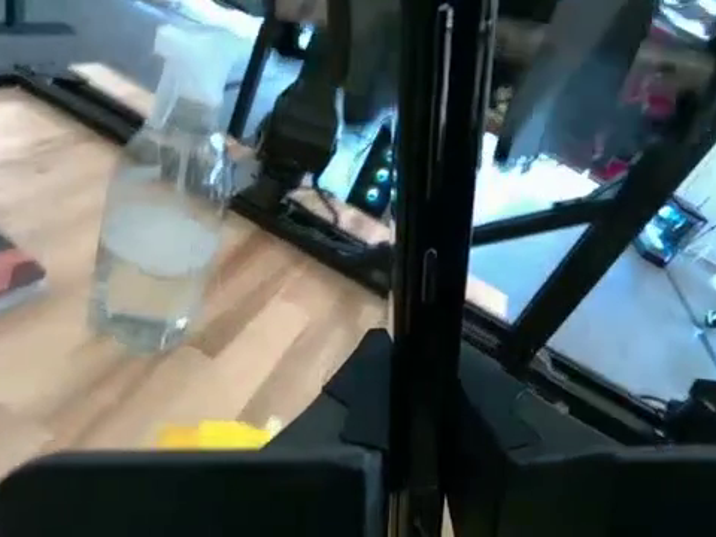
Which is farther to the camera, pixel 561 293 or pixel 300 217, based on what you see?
pixel 300 217

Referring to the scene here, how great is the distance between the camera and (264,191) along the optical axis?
61.0 cm

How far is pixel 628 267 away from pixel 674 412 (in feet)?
11.075

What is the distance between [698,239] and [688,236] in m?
0.071

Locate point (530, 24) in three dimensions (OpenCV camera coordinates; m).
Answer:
(0.066, -0.093, 0.183)

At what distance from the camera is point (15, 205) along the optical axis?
479 millimetres

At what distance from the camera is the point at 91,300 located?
401 mm

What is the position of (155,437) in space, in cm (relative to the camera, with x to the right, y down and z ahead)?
(-14.8, 12.4, 35.5)

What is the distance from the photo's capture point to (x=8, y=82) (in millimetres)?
643

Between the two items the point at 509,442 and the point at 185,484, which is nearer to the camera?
the point at 185,484

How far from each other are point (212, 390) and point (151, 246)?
13.4 cm

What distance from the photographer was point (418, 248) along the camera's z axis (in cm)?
7.0

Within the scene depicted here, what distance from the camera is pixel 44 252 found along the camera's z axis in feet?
1.466

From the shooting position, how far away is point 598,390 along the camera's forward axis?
60.9 centimetres

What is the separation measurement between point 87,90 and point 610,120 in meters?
0.734

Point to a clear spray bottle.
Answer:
[164,237]

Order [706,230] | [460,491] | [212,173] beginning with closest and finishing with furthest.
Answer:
1. [460,491]
2. [212,173]
3. [706,230]

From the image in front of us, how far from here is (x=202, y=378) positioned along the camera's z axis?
1.350 ft
